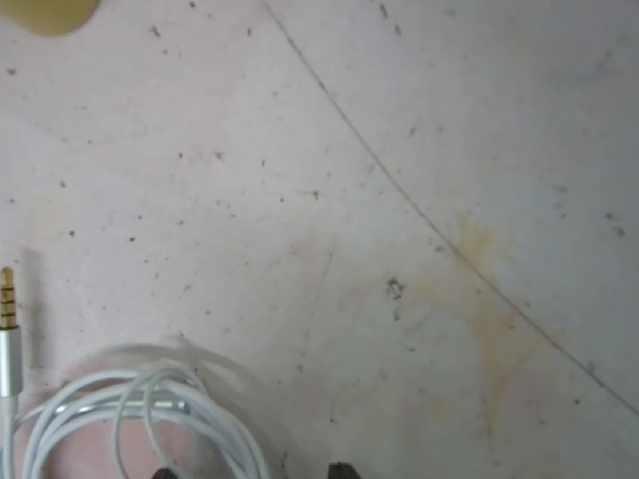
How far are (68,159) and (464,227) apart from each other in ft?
0.324

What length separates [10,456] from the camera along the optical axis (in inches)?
3.43

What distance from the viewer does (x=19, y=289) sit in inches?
3.55

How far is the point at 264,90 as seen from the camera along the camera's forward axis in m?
0.094

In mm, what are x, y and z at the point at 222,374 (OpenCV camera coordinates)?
(-26, 33, 97)

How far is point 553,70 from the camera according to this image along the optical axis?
9.9 cm

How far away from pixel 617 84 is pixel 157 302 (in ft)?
0.381

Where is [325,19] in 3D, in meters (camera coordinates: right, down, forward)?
(0.000, -0.047, 0.094)

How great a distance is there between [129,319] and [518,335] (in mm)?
98

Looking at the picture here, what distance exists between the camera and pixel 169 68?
3.58 inches

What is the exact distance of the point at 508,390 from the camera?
0.340 ft

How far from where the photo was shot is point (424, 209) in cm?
9.9

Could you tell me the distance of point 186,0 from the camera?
3.56 inches

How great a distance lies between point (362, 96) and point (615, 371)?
8.7 cm

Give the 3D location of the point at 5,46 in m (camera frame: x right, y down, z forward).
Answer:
(-0.078, -0.045, 0.087)

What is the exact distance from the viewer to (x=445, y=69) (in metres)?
0.097

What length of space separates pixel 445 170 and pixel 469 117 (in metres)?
0.012

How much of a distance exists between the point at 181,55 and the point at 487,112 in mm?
72
